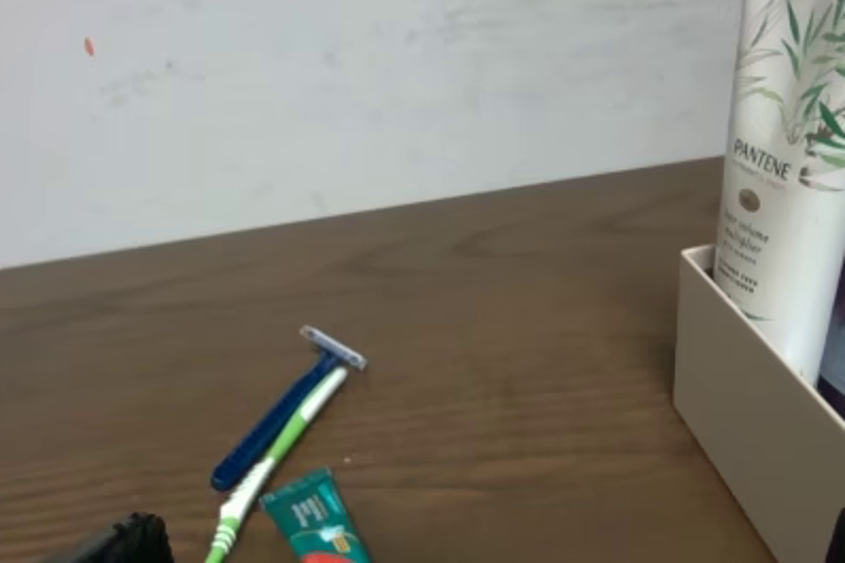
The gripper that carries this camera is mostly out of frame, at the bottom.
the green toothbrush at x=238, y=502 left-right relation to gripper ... left
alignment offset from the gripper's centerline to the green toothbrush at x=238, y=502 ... left by 11.4 cm / down by 15.4 cm
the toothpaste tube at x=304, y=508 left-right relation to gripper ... left
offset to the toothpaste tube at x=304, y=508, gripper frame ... left by 8.1 cm / down by 15.0 cm / forward by 16.8 cm
